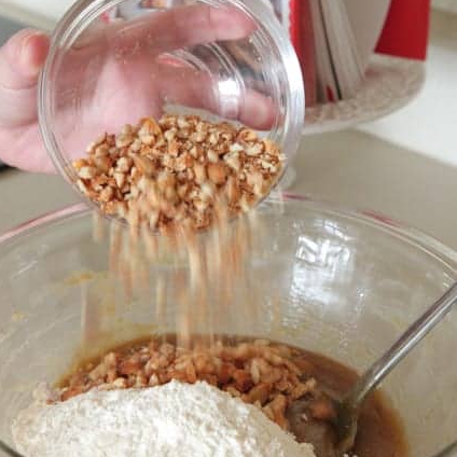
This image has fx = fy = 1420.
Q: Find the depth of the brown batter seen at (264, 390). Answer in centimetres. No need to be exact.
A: 65 cm
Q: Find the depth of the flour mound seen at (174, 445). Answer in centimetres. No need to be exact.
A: 57 cm
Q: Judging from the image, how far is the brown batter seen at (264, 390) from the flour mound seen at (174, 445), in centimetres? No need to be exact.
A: 9 cm
